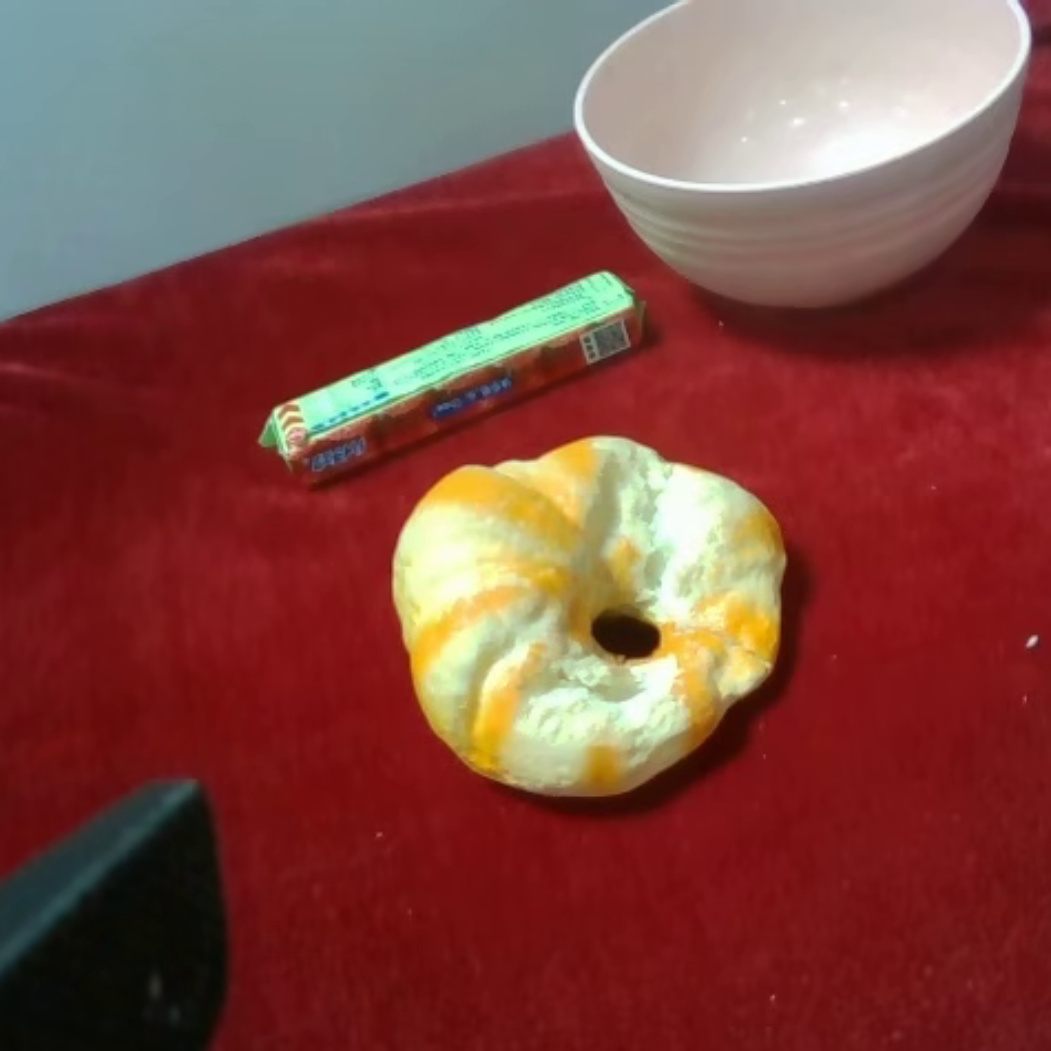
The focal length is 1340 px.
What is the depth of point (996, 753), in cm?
32.6
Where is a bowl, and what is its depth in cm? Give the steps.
Location: (819, 220)
Opposite edges: (587, 153), (1005, 153)
Span in the image = 1005 - 587 = 418 px
Real span ≈ 13.0 cm
Distance = focal length × real span / span in the image = 1340 × 13.0 / 418 = 41.7 cm
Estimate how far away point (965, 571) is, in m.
0.368
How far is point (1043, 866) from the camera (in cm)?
30.4
